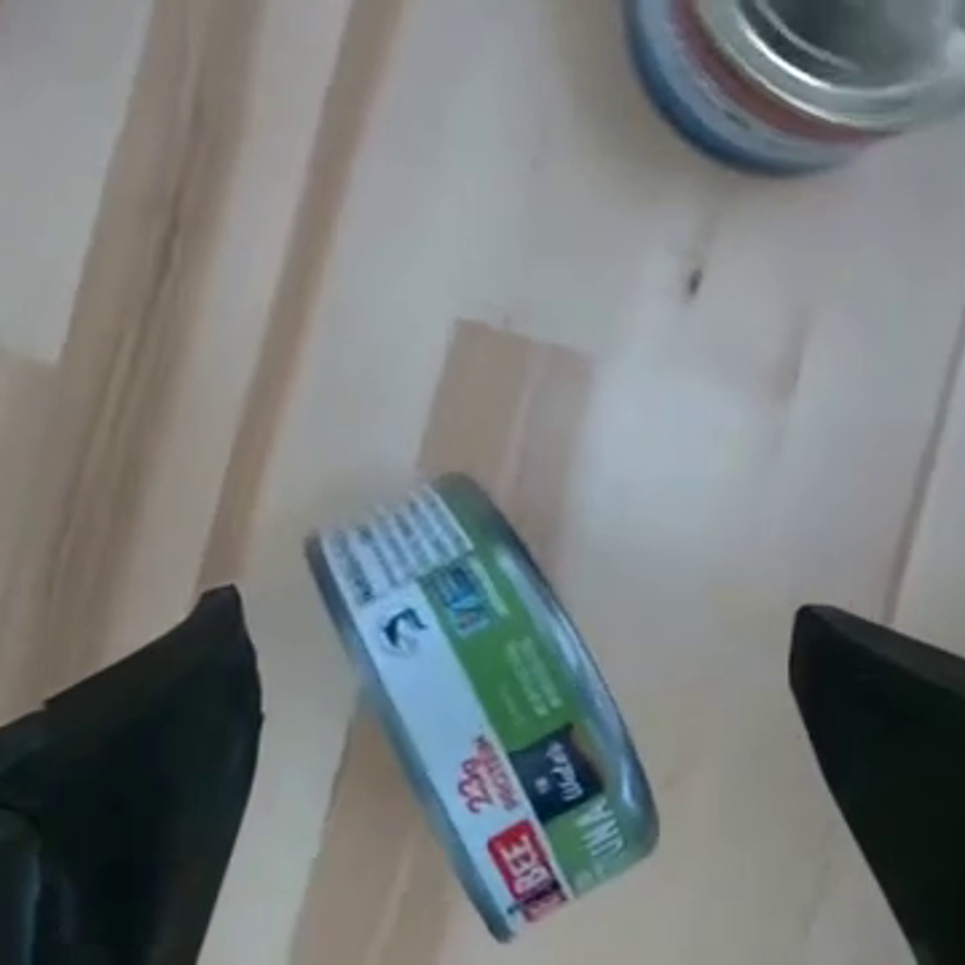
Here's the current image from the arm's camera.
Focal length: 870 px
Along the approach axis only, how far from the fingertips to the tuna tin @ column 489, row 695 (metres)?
That'd be 0.019 metres.
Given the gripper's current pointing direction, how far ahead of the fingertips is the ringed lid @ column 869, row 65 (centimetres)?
Something like 10.7 centimetres.
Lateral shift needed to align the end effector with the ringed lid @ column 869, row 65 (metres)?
0.076 metres right or so.
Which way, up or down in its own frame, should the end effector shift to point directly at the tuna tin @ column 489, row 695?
Shift down.
